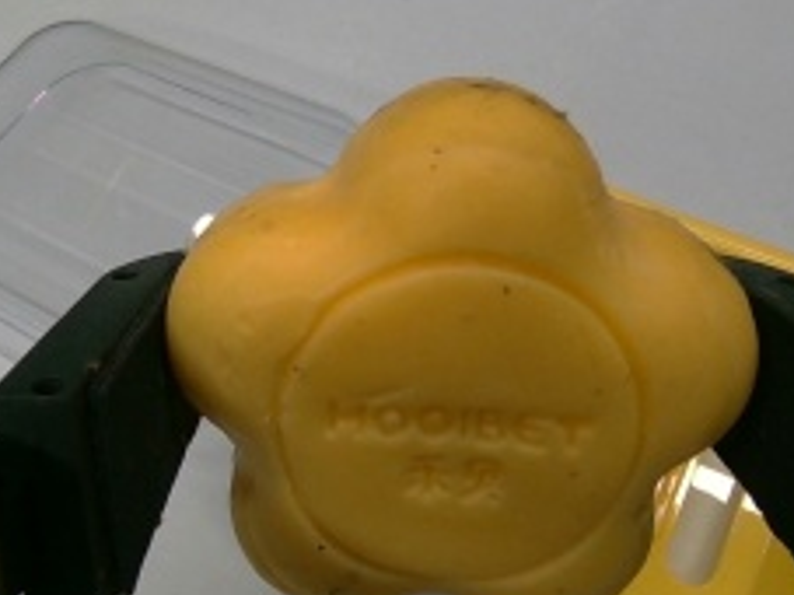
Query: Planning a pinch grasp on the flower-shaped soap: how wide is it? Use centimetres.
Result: 5.2 cm.
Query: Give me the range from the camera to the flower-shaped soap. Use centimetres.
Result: 6.6 cm.
